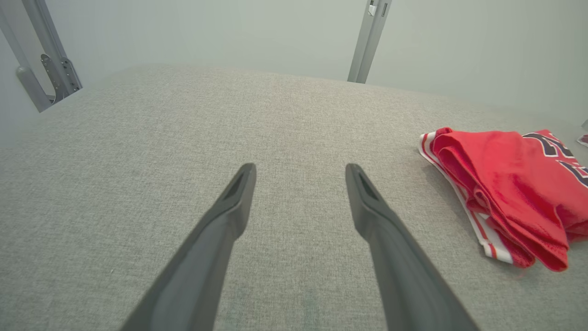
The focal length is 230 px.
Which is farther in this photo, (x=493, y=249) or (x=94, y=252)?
(x=493, y=249)

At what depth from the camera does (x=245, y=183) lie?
0.091 metres

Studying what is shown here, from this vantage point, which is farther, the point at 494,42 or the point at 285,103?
the point at 494,42

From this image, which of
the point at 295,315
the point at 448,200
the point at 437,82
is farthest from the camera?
the point at 437,82

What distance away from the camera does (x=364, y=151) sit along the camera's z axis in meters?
0.267

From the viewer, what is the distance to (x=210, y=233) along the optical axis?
70 millimetres

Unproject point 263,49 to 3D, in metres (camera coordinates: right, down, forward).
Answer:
(-0.094, -0.348, 0.716)

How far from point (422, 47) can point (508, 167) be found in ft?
2.140

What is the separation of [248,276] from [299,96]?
274 millimetres

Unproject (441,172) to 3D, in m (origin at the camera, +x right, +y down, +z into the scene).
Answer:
(0.167, 0.016, 0.248)

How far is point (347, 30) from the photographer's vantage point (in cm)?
67.6

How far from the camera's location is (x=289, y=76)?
0.437 metres

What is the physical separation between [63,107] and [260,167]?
0.304 metres

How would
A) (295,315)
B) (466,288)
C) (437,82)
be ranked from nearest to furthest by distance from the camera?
(295,315) < (466,288) < (437,82)

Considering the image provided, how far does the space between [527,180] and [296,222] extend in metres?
0.214

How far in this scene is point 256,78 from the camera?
1.326 feet

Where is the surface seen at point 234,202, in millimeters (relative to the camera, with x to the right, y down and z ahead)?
(-21, 16, 80)

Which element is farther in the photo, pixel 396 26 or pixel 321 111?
pixel 396 26

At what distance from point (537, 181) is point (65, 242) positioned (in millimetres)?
402

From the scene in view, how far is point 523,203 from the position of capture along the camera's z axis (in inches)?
7.47

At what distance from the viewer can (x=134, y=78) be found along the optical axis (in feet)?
1.227

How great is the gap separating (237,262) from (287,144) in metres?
0.138

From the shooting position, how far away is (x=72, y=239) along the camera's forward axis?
0.159 metres
